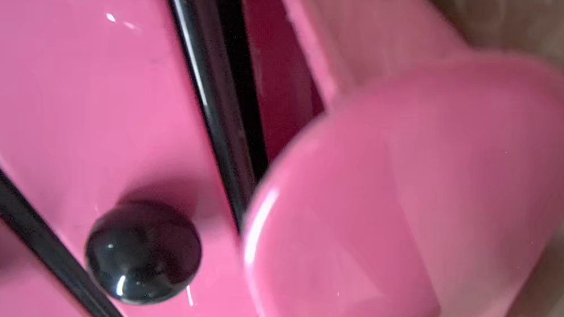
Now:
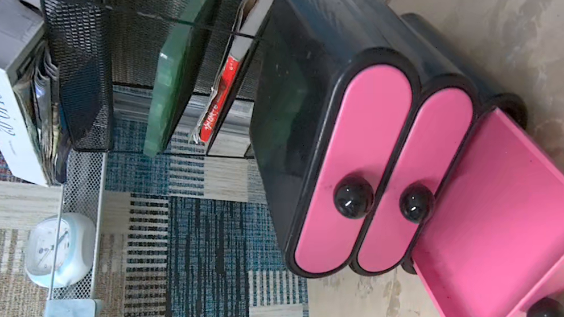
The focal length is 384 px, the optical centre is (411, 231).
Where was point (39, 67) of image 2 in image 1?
out of view
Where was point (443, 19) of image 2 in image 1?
out of view
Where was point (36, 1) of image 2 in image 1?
out of view
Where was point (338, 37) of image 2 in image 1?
out of view
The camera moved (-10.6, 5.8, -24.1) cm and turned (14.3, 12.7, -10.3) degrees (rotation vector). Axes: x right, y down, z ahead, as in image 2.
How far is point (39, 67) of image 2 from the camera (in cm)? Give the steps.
Match in image 1: out of view, so can't triangulate
Estimated depth ≈ 40.0 cm
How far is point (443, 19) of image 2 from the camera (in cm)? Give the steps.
Match in image 1: out of view, so can't triangulate
Estimated depth ≈ 45.7 cm
